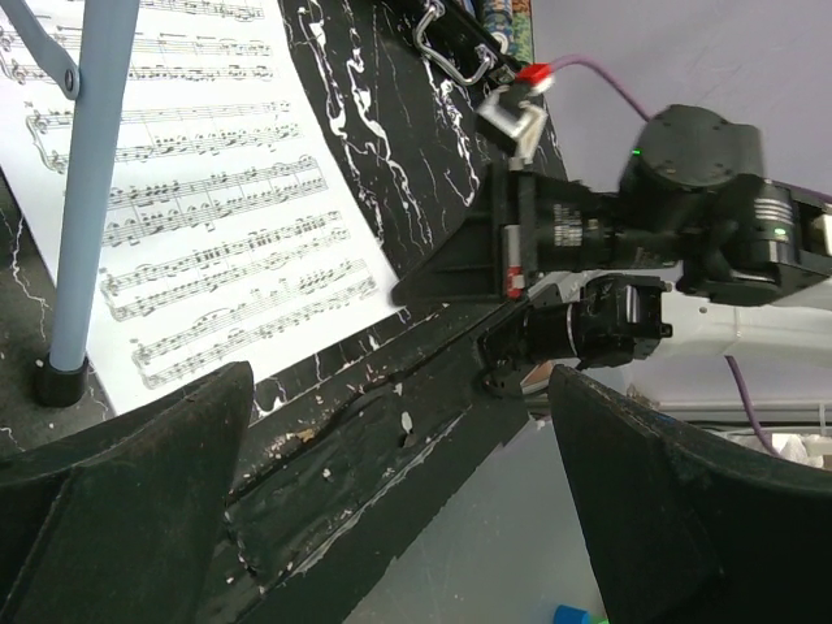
1. Which side of the image has the page in it, right or left?
Left
2. Suppose the page stays put and the gripper edges right from the camera's view. Does the gap between them shrink?
No
